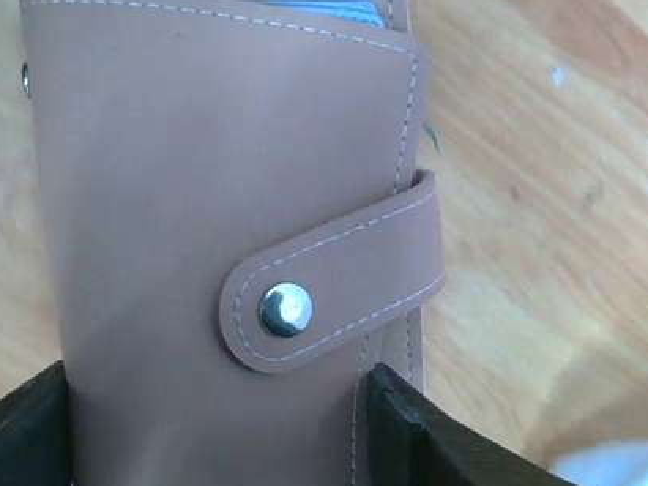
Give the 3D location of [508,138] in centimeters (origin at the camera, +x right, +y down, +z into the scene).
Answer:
(4.0, -2.3, 15.5)

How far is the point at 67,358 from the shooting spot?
12.4cm

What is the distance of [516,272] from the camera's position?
16.2 centimetres

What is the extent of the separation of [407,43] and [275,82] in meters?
0.03

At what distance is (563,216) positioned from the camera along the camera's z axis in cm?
16.1

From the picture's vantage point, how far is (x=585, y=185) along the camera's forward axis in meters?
0.16

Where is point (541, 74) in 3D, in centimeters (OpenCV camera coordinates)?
(4.6, -3.5, 15.3)

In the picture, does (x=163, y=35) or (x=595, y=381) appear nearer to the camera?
(x=163, y=35)

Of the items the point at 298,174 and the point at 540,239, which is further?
the point at 540,239

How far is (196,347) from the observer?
0.389 ft

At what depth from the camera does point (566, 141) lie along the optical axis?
157mm

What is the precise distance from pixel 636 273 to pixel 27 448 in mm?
140

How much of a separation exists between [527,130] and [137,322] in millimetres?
94

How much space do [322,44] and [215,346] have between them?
5.5cm

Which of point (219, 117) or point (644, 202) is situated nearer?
point (219, 117)

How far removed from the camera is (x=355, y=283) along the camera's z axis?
0.12m

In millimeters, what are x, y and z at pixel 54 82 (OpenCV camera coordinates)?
(-48, -28, 117)

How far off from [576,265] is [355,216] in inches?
2.71

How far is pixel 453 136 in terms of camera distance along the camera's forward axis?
152 mm

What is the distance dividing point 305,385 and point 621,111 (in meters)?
0.09

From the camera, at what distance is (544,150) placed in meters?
0.16
